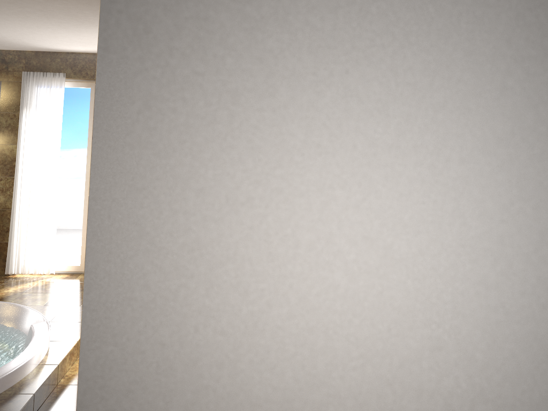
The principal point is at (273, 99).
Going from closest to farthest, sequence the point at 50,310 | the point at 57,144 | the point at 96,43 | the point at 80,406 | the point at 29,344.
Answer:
the point at 80,406
the point at 29,344
the point at 50,310
the point at 96,43
the point at 57,144

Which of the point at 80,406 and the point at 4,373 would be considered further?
the point at 4,373

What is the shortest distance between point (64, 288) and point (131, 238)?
12.9ft

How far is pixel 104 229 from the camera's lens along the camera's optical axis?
1475 millimetres

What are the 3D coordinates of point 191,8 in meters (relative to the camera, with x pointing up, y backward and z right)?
(0.30, -1.54, -0.28)

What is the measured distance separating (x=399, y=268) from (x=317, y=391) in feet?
1.53

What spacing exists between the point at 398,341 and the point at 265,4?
1.19 metres

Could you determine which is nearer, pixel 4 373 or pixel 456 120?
pixel 456 120

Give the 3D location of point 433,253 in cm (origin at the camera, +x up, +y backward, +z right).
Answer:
(-51, -152, 53)

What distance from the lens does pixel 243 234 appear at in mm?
1496

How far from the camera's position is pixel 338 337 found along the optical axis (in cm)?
149

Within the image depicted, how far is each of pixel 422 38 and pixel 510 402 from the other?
1.22 m

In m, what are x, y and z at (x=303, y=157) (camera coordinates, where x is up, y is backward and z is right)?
(-0.19, -1.52, 0.10)

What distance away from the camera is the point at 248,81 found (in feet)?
5.03

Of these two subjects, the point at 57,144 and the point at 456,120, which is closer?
the point at 456,120

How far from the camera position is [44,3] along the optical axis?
3.23 metres

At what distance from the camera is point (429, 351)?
1.50 meters

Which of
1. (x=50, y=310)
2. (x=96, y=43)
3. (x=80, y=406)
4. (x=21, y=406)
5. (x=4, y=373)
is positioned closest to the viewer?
(x=80, y=406)

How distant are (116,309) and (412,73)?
123cm

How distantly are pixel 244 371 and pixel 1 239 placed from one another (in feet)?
15.4

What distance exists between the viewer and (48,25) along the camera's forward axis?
3.94 meters

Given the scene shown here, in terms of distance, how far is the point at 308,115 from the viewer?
5.04 ft

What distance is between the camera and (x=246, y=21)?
5.07 ft
